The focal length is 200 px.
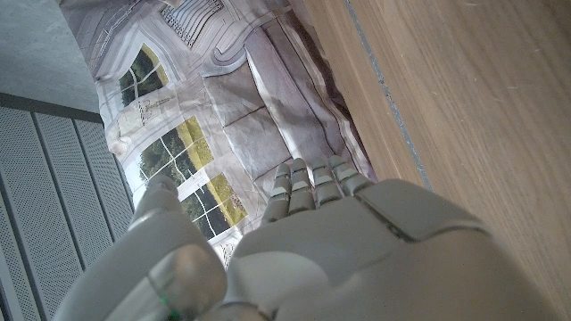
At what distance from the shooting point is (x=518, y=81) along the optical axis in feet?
0.481

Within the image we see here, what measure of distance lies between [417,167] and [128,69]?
0.978m

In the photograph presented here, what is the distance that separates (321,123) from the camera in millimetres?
615

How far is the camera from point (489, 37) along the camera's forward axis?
154 mm

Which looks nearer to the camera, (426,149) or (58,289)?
(426,149)

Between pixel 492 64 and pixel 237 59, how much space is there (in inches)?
24.68

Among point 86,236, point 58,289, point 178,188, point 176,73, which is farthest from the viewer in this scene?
point 86,236

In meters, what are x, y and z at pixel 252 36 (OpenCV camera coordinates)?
(-0.088, -0.359, 0.604)

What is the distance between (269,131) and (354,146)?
10.52 inches

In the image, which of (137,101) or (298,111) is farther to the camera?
(137,101)

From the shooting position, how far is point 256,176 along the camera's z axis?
638 mm

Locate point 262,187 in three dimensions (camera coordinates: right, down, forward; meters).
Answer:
(-0.059, 0.066, 0.641)

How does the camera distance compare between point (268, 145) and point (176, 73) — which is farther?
point (176, 73)

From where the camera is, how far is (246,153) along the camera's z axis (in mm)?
610

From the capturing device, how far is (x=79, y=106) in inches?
52.61

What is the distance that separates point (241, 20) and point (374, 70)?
1.482 ft

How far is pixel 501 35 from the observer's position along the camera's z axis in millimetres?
145

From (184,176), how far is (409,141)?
1.961ft

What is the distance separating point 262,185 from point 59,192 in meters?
1.258

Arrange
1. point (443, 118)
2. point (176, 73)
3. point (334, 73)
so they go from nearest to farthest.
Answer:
point (443, 118)
point (334, 73)
point (176, 73)

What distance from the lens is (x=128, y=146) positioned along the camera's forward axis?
2.156 feet

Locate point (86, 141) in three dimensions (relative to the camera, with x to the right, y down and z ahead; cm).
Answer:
(-129.1, -14.6, 132.9)

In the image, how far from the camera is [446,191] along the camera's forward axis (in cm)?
28.4
